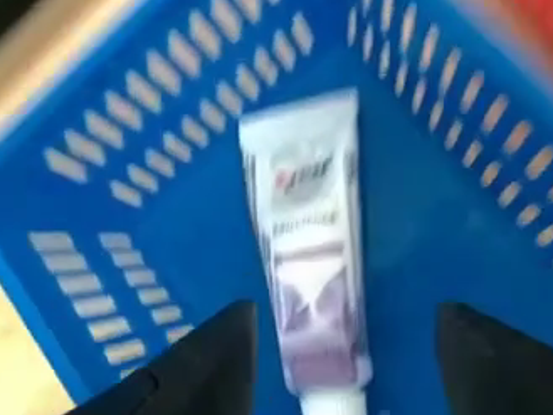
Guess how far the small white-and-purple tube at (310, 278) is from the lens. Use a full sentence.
The distance from the camera to the small white-and-purple tube at (310, 278) comes out to 135 mm.
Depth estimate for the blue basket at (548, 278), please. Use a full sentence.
In camera coordinates, the blue basket at (548, 278) has a depth of 139 mm.
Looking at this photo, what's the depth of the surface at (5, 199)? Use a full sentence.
Looking through the camera, the surface at (5, 199) is about 134 mm away.
